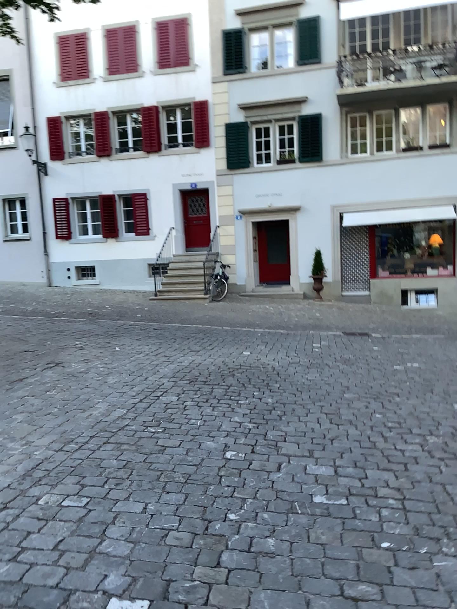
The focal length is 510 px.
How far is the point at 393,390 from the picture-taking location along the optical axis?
498cm

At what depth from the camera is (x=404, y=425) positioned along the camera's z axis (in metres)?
3.94

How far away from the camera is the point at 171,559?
2201 mm

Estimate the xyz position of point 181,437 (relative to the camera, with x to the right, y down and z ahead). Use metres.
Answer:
(-0.34, 1.01, 3.67)

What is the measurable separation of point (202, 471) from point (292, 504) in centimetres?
65

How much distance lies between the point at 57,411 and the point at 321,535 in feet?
8.61

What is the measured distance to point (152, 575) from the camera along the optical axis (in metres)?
2.08

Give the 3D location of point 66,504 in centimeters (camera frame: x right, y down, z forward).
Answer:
(-85, 109, 267)

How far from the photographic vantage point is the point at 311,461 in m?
3.25

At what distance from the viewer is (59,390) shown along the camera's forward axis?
15.9 feet

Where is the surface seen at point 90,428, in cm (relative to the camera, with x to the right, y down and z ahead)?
(-104, 99, 384)

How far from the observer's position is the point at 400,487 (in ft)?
9.47

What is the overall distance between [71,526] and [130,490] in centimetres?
44

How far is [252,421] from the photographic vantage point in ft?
13.4

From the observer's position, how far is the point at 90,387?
16.2ft

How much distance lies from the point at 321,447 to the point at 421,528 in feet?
3.57
